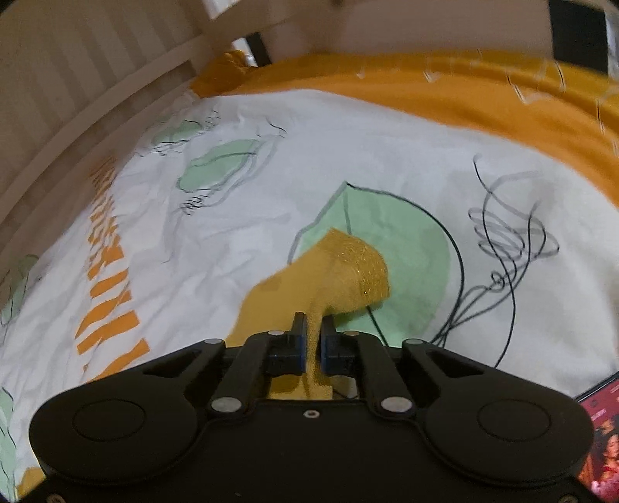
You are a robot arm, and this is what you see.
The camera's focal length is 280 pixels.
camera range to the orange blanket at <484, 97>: 19.7 centimetres
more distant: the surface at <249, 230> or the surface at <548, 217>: the surface at <249, 230>
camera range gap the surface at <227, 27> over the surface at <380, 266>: 47.6 centimetres
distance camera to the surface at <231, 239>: 23.5 centimetres
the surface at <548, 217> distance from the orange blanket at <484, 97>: 13.4 centimetres
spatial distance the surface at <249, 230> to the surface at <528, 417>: 22.1 centimetres
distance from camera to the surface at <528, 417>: 4.2 centimetres
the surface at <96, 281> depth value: 30.9 centimetres
